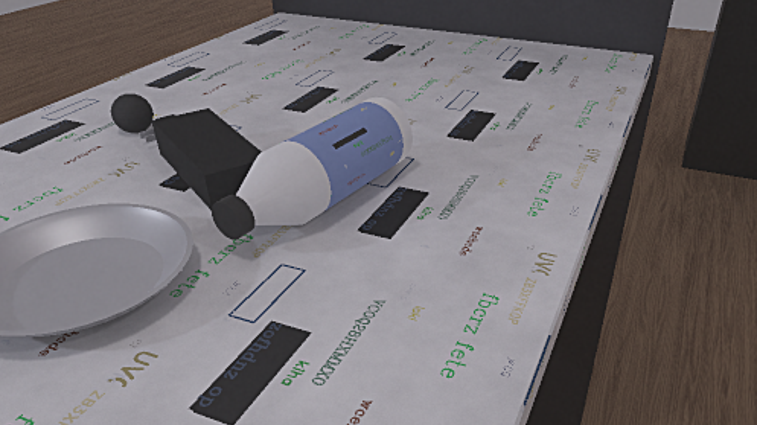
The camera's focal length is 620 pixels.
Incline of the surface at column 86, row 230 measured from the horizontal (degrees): 35
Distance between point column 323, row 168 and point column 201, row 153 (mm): 125
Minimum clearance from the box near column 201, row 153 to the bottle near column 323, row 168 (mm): 12
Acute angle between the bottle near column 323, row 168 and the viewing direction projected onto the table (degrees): 38
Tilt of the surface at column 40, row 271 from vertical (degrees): 90
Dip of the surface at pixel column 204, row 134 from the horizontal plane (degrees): 0
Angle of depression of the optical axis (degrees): 30
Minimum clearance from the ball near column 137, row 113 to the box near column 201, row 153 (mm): 50
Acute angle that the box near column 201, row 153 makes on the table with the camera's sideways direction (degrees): 57
